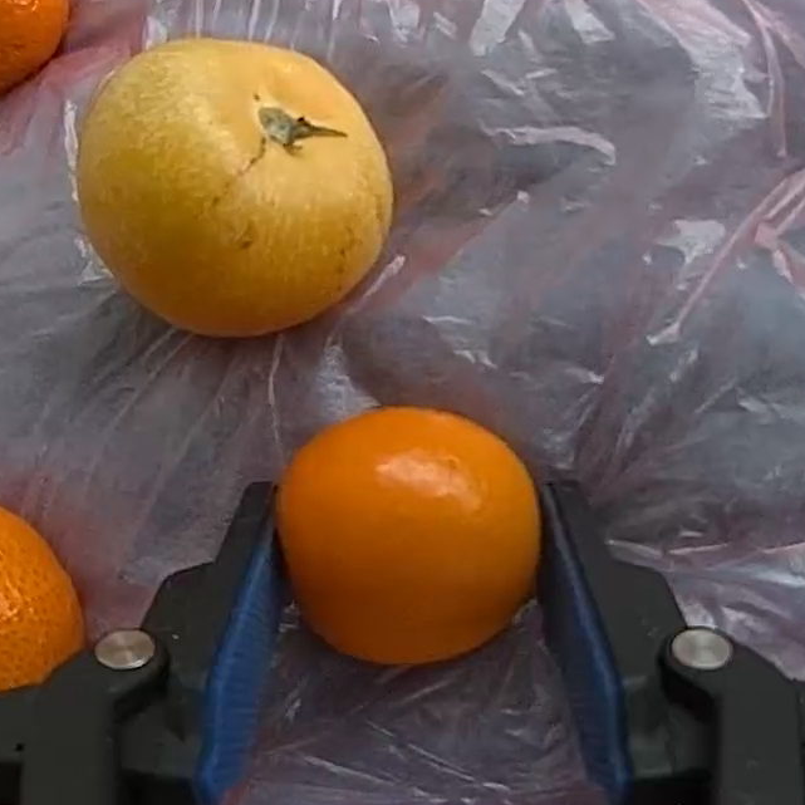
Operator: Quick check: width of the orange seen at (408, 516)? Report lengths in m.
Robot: 0.04 m
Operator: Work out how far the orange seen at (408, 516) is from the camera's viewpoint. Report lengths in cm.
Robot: 10 cm
